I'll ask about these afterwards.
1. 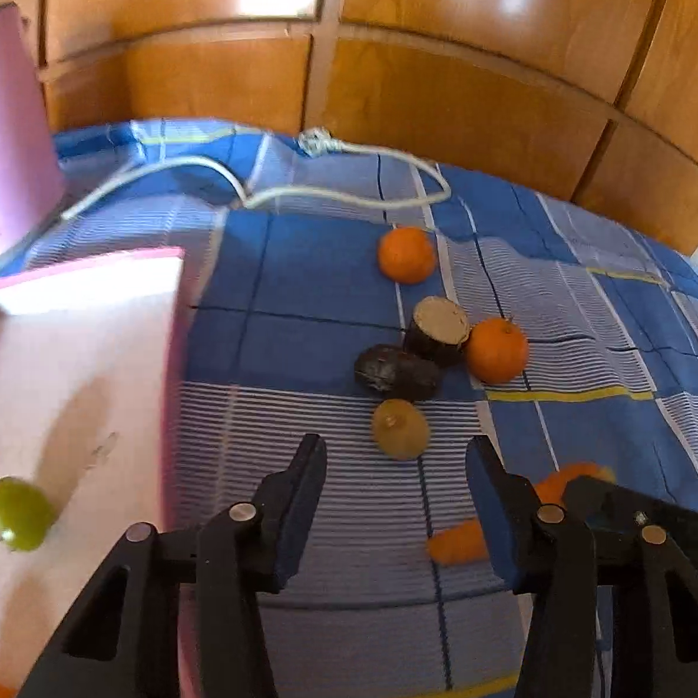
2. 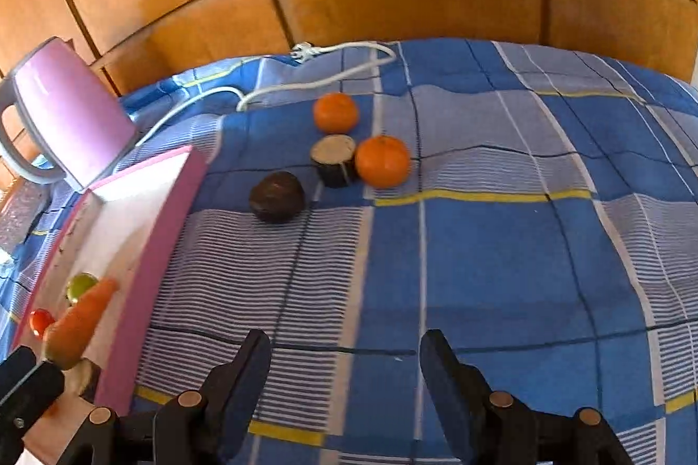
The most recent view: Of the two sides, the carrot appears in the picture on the left.
